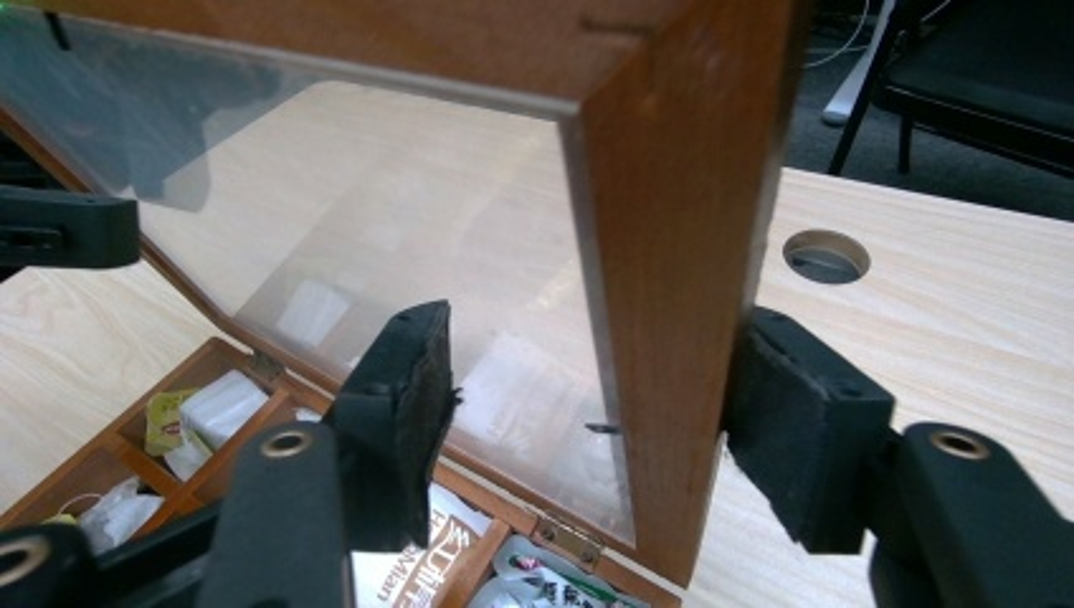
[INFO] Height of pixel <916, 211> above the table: 0.00 m
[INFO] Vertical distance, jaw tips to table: 0.17 m
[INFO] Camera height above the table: 0.26 m
